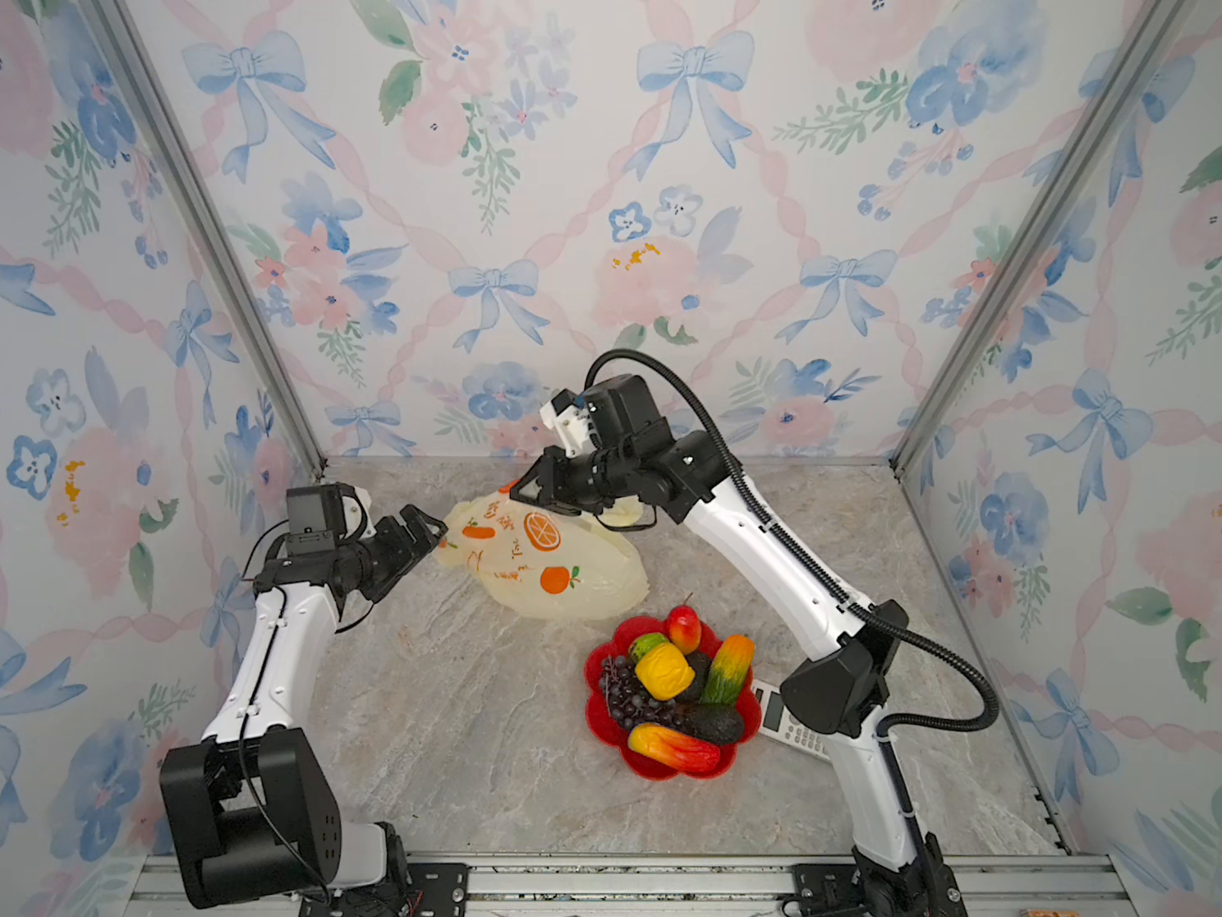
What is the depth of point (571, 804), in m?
0.831
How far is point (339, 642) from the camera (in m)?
0.983
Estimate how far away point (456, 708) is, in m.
0.914
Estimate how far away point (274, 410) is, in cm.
113.4
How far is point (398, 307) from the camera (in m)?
1.033
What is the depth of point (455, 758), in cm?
86.8
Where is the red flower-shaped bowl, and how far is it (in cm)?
(599, 721), 86.6 cm
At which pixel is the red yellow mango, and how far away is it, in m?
(664, 744), 0.810 m
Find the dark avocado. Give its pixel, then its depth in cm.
(718, 722), 82.9 cm
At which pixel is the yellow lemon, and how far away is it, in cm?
(665, 673), 83.3 cm
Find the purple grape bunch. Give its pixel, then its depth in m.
(627, 698), 0.883 m
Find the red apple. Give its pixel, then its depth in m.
(685, 625), 0.923 m
